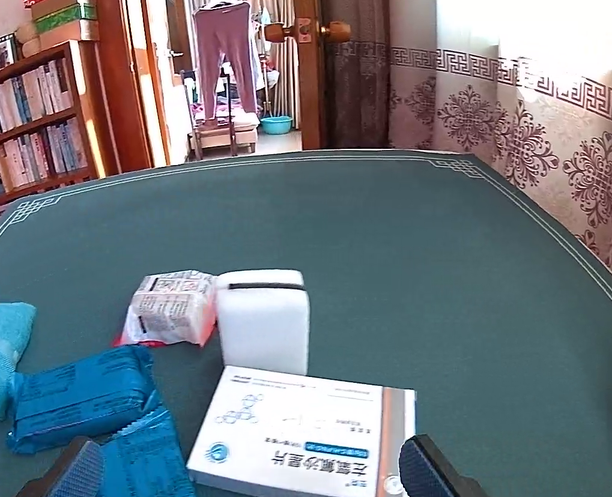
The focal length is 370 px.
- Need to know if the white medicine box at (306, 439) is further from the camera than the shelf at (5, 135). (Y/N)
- N
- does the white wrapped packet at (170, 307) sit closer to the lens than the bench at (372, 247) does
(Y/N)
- Y
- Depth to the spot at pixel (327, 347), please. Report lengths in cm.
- 22.5 cm
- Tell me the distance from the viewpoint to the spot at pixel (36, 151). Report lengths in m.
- 1.156 m
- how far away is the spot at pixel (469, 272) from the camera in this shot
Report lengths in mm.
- 303 mm
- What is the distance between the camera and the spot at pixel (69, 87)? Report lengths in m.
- 1.042 m
